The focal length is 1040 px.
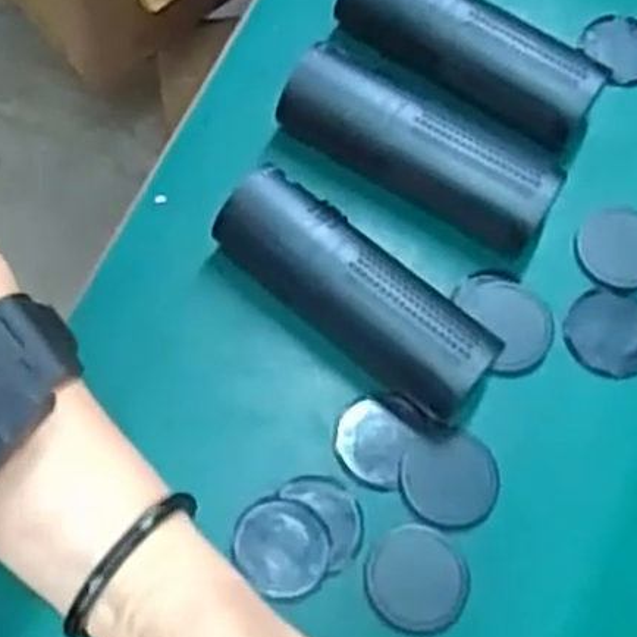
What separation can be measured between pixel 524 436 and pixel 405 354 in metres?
0.089

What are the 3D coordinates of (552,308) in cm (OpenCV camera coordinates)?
(13.1, -0.7, 61.7)

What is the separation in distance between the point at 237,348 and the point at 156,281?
0.201 feet

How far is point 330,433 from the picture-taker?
58.3 cm

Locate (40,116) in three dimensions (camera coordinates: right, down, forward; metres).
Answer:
(-0.409, -0.296, 1.473)

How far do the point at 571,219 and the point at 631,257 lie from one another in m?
0.040

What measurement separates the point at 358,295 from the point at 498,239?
106 mm

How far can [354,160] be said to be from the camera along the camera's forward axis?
61.6 cm

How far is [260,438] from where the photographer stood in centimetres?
57.5

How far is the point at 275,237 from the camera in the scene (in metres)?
0.562

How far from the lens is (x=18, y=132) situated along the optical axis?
1493 mm

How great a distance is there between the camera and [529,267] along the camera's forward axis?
62.0 centimetres

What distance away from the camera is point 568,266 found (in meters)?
0.628

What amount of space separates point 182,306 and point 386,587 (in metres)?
0.187

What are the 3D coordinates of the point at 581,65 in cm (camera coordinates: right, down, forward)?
(15.2, -14.8, 61.6)

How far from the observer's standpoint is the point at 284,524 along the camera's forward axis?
55.3 centimetres

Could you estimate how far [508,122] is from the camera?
2.097 ft
